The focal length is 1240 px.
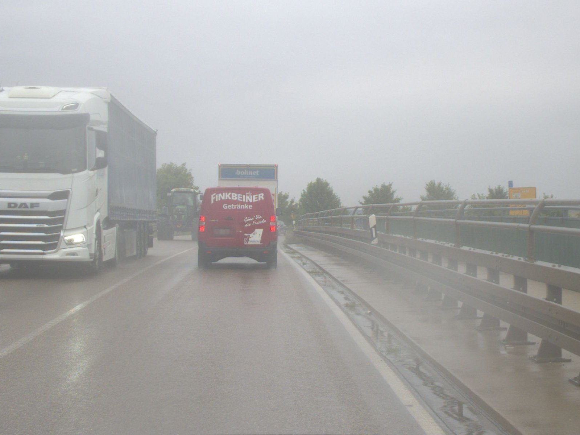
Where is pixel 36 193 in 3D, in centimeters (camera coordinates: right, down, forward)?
(-502, -48, 2452)

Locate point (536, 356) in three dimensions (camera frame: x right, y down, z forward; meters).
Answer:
(2.19, 1.22, 11.02)

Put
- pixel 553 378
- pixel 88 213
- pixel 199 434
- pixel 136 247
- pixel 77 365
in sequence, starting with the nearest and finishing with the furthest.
pixel 199 434 → pixel 553 378 → pixel 77 365 → pixel 88 213 → pixel 136 247

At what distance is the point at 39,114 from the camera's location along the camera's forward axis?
24.8 meters

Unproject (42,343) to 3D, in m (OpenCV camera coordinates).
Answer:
(-2.54, 1.29, 12.74)

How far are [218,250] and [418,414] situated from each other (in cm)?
1939

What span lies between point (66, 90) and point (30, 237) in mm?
3120

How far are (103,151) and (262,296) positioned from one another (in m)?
5.24

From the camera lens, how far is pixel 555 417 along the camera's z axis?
8229 mm

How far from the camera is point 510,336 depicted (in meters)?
12.7

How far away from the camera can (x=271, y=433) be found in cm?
808

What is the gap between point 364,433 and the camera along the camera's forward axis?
7.96 metres

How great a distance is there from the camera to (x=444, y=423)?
8322 mm

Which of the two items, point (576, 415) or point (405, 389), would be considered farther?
point (405, 389)

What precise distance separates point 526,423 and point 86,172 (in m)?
17.8

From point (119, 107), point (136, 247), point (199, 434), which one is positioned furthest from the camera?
point (136, 247)

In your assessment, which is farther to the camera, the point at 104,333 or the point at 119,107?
the point at 119,107

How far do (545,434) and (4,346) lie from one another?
6499mm

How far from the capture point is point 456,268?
15954 mm

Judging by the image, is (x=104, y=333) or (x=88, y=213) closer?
(x=104, y=333)

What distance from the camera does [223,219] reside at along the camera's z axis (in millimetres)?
27765

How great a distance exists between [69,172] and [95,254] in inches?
66.7

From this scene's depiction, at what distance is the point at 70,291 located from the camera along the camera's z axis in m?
19.7
